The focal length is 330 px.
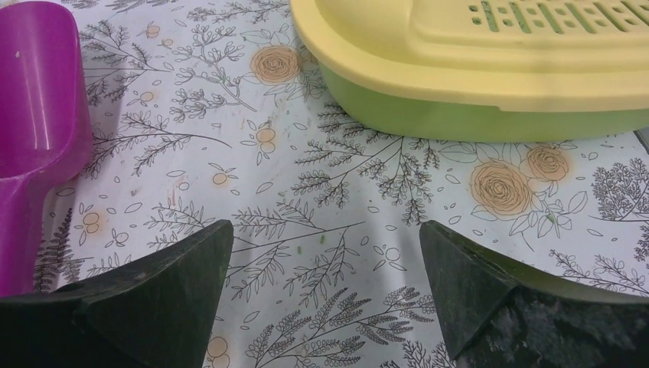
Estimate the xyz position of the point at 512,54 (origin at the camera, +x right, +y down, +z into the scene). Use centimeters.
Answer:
(7.6, -5.5, 13.6)

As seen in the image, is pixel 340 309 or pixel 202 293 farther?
pixel 340 309

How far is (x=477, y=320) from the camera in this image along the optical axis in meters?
0.094

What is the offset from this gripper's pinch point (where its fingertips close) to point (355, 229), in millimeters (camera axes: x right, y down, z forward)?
(17, 7, 48)

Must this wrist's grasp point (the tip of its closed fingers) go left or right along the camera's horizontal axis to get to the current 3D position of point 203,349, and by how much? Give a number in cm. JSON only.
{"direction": "left", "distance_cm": 4.3}

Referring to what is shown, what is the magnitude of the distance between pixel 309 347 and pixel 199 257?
8.9cm

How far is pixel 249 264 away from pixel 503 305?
0.455 ft

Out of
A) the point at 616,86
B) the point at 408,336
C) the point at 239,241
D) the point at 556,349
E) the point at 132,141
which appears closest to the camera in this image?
the point at 556,349

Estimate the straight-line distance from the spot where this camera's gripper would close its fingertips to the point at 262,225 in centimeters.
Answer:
6.1

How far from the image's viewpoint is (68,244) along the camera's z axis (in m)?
0.189

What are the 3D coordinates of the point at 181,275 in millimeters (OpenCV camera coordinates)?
(-44, 26, 99)

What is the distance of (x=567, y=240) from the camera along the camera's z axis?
0.197 meters

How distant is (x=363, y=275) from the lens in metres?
0.186

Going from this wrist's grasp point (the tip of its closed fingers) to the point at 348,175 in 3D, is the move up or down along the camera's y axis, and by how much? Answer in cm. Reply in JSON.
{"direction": "up", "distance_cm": 2.6}

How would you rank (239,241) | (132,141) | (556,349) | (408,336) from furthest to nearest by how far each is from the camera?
(132,141) → (239,241) → (408,336) → (556,349)

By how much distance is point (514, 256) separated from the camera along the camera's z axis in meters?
0.192

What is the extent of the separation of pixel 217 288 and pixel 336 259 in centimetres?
7.6

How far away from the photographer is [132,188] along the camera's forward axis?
0.206 m

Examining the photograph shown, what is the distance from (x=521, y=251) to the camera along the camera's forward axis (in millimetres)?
193

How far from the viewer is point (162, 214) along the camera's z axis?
19.9cm

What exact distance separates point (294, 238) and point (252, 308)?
0.045m

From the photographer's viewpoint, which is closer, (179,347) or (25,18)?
(179,347)

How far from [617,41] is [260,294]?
201 mm

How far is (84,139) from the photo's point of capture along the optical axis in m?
0.187

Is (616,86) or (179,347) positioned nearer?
(179,347)

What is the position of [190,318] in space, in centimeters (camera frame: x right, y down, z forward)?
(-4.4, 4.2, 10.5)

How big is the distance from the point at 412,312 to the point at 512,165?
0.118 metres
